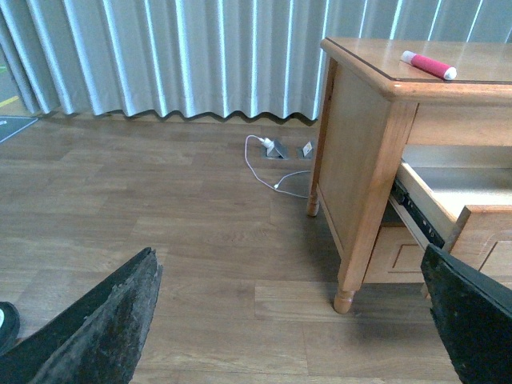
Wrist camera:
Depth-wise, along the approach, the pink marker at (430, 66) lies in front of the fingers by 382 millimetres.
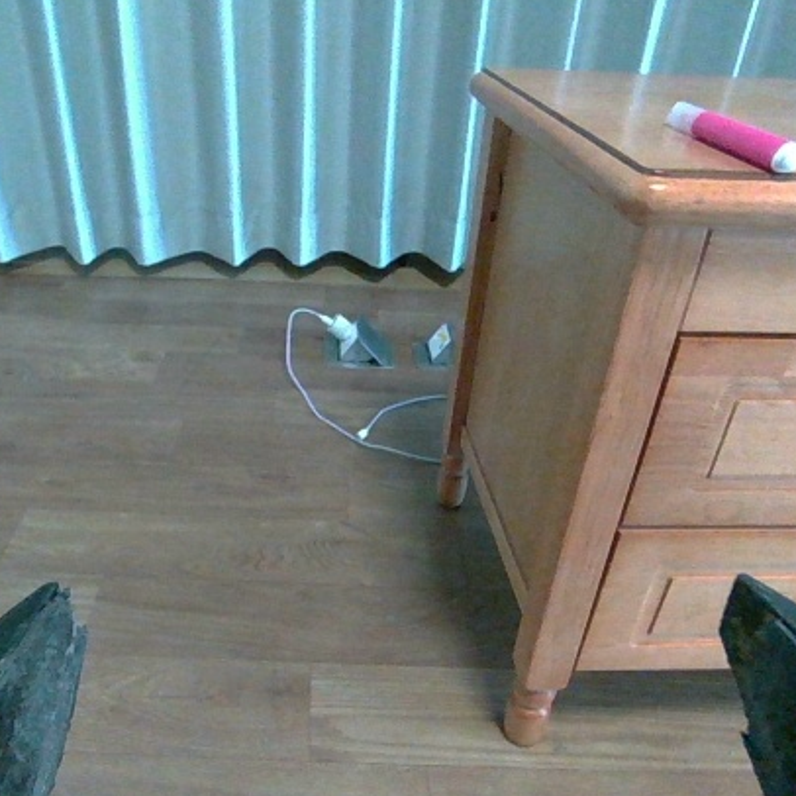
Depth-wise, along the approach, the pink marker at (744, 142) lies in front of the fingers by 380 millimetres.
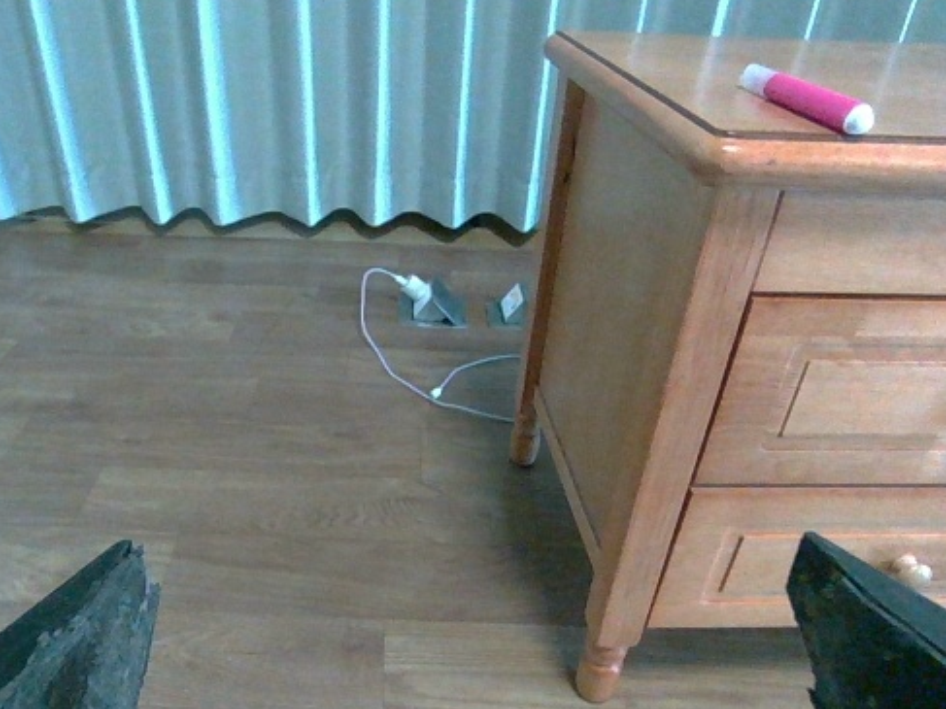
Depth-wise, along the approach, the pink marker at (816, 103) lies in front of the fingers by 378 millimetres.
